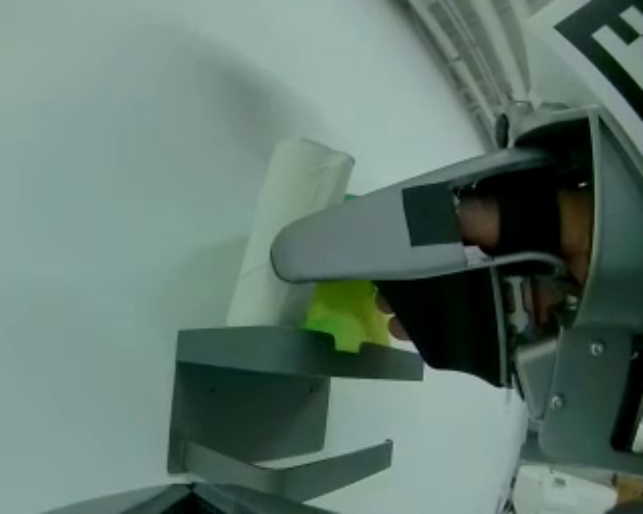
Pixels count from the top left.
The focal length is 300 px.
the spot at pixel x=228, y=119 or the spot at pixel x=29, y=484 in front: spot at pixel x=29, y=484
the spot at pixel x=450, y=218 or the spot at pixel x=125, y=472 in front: spot at pixel x=450, y=218
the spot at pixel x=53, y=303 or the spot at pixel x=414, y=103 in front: spot at pixel x=53, y=303
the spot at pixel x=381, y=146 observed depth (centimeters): 48.9
